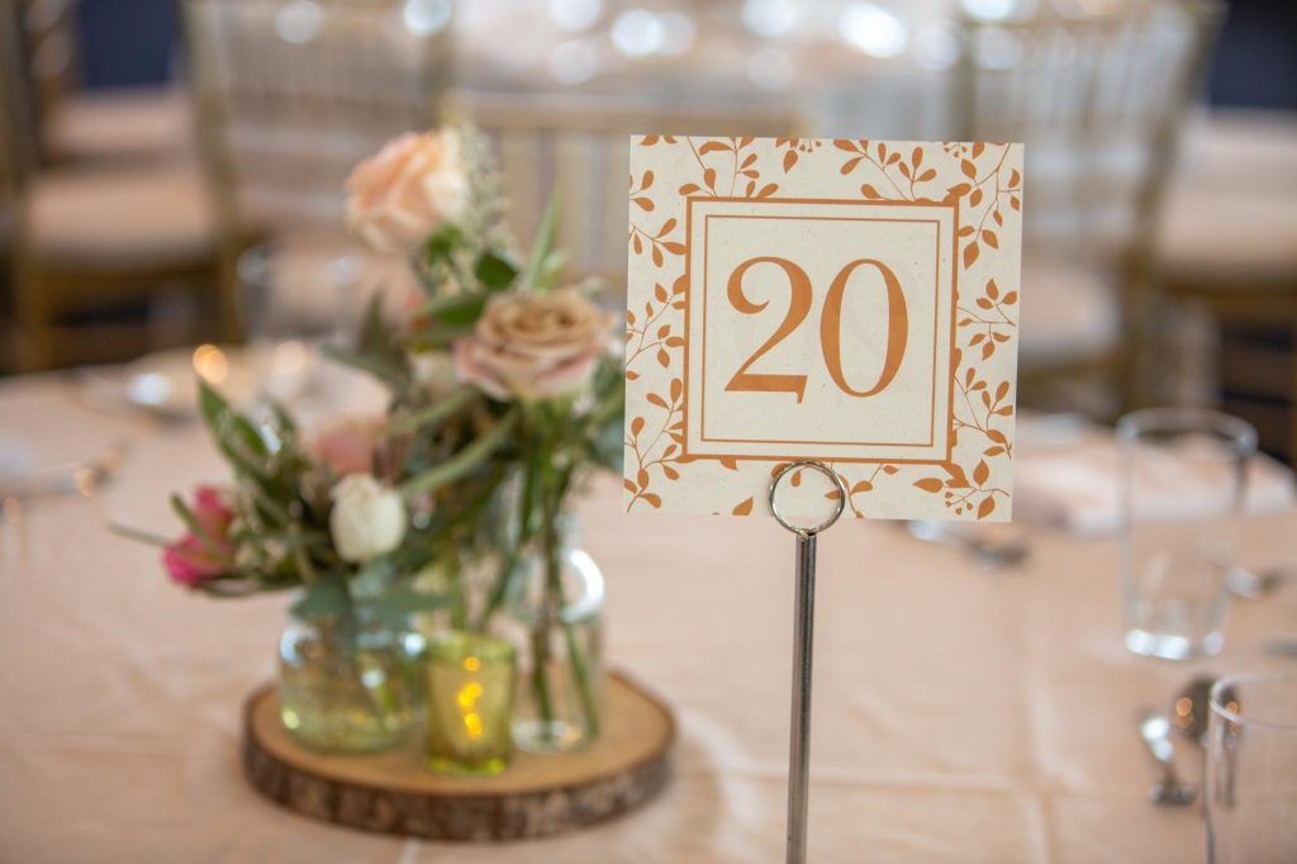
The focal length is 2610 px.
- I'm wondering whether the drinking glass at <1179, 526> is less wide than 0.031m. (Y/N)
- N.
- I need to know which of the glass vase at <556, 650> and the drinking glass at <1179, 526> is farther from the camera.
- The drinking glass.
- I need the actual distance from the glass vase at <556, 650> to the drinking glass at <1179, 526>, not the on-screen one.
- 0.41m.
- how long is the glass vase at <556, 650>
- 0.11m.
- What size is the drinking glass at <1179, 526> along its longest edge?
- 0.14m.
